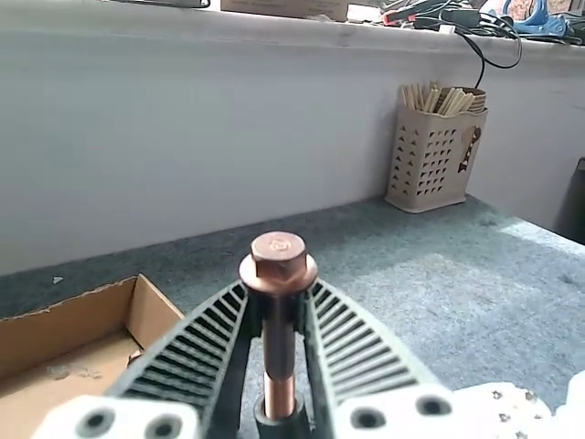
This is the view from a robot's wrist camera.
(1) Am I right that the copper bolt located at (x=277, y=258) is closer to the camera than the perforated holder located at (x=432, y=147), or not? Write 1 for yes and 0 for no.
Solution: 1
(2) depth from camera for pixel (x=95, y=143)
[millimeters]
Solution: 431 mm
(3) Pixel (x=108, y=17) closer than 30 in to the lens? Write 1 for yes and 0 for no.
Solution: 1
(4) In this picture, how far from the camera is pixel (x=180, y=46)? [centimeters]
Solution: 43.9 cm
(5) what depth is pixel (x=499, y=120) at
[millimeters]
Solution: 781 mm
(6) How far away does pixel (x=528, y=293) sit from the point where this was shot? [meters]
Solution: 0.481 m
